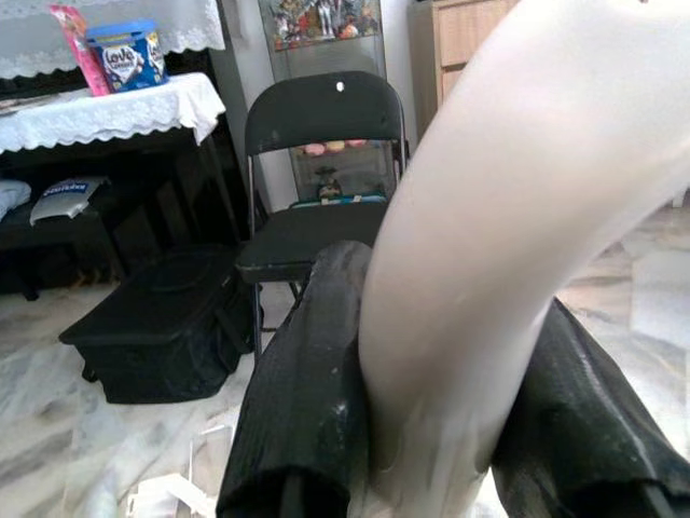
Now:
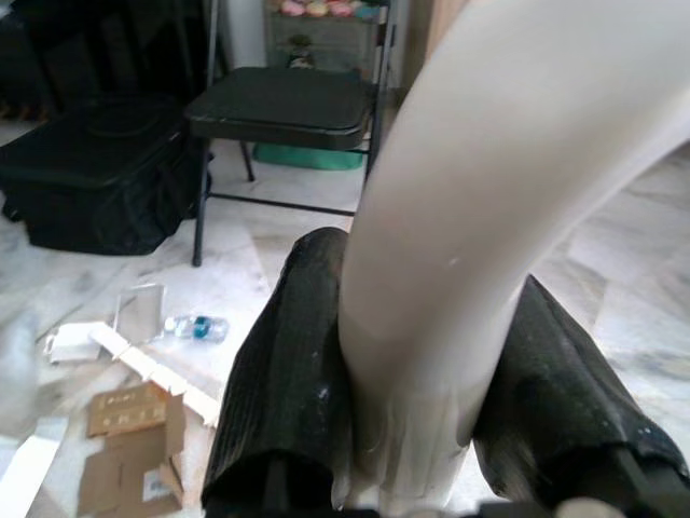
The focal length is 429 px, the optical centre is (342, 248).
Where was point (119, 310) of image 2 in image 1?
[192, 458]
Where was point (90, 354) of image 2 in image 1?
[169, 510]
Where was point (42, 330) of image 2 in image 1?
[123, 490]
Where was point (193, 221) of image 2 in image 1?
[251, 355]
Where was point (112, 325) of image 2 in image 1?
[187, 476]
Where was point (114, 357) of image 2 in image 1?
[192, 511]
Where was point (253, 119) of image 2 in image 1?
[296, 259]
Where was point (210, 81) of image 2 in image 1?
[253, 230]
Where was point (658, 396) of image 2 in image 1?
out of view
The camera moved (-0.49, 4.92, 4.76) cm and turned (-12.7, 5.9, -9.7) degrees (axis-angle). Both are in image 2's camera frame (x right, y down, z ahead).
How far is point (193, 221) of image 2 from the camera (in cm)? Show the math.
Same point in image 1: (251, 355)
Lens distortion: small
Corrected for the turn = (251, 355) rotated by (12.7, -5.9, 9.7) degrees = (198, 239)
Disparity in y = 239 - 221 = 18 px
Pixels from centre = 239 - 248 = -9 px
Depth = (focal length * move down - pixels from centre * move ahead) / disparity = (429 * 4.92 - (-9) * 4.76) / 18 = (2110.68 - (-42.84)) / 18 = 2153.52 / 18 = 119.6 cm
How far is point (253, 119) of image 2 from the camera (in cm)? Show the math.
Same point in image 1: (296, 259)
Lens distortion: small
Corrected for the turn = (296, 259) rotated by (12.7, -5.9, 9.7) degrees = (256, 150)
Disparity in y = 150 - 119 = 31 px
Pixels from centre = 150 - 248 = -98 px
Depth = (focal length * move down - pixels from centre * move ahead) / disparity = (429 * 4.92 - (-98) * 4.76) / 31 = (2110.68 - (-466.48)) / 31 = 2577.16 / 31 = 83.1 cm
